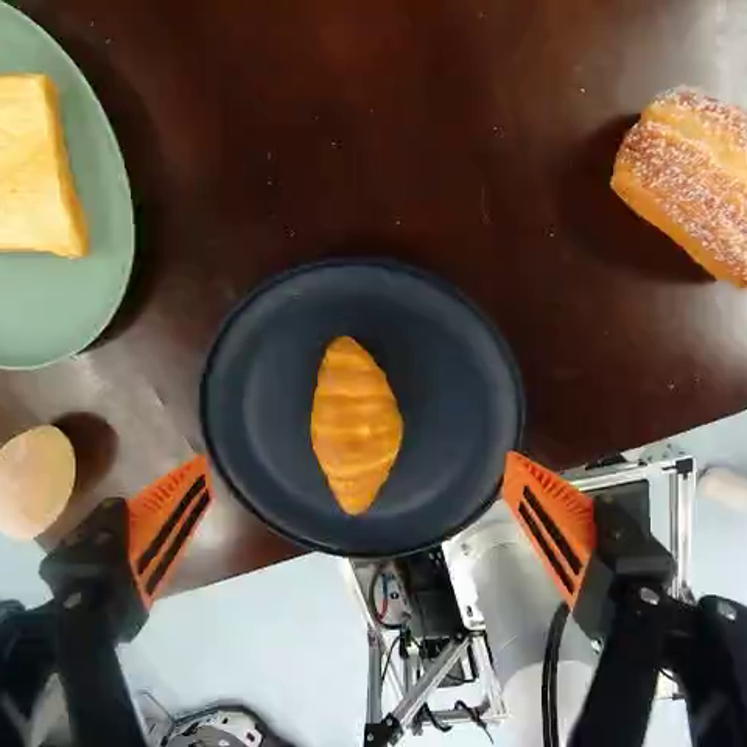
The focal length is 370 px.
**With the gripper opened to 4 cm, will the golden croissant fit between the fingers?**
No

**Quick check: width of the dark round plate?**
The real width of the dark round plate is roughly 25.2 cm.

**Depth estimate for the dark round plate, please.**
Measured from the camera, the dark round plate is 27.7 cm away.

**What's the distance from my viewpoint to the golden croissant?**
The range from the camera to the golden croissant is 24.9 cm.

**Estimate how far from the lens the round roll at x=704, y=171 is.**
The round roll at x=704, y=171 has a depth from the camera of 18.6 cm.

